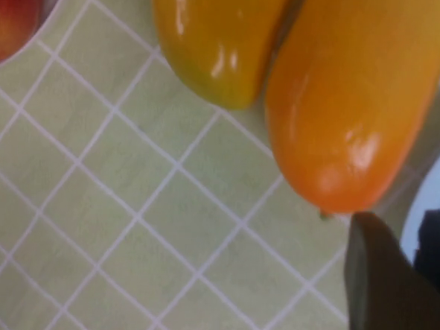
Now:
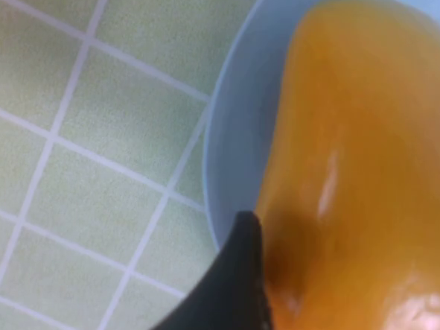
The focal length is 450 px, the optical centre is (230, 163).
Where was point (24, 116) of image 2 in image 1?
[261, 139]
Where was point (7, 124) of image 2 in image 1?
[247, 141]
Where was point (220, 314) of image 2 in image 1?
on the gripper
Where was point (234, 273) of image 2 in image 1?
on the gripper
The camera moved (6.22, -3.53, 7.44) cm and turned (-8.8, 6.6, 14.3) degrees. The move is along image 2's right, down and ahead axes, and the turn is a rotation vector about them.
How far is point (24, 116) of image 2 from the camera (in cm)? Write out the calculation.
In image 1: (261, 139)
Lens distortion: small
Without the rotation = (261, 139) rotated by (8.8, -6.6, -14.3) degrees = (194, 69)
Shift in x = 194 - 24 = 170 px
Pixels from centre = 194 - 230 = -36 px
Depth = (focal length * move right - pixels from centre * move ahead) / shift = (450 * 6.22 - (-36) * 7.44) / 170 = (2799 - (-267.84)) / 170 = 3066.84 / 170 = 18.0 cm
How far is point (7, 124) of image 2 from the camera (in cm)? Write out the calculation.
In image 1: (247, 141)
Lens distortion: small
Without the rotation = (247, 141) rotated by (8.8, -6.6, -14.3) degrees = (180, 74)
Shift in x = 180 - 7 = 173 px
Pixels from centre = 180 - 230 = -50 px
Depth = (focal length * move right - pixels from centre * move ahead) / shift = (450 * 6.22 - (-50) * 7.44) / 173 = (2799 - (-372)) / 173 = 3171 / 173 = 18.3 cm
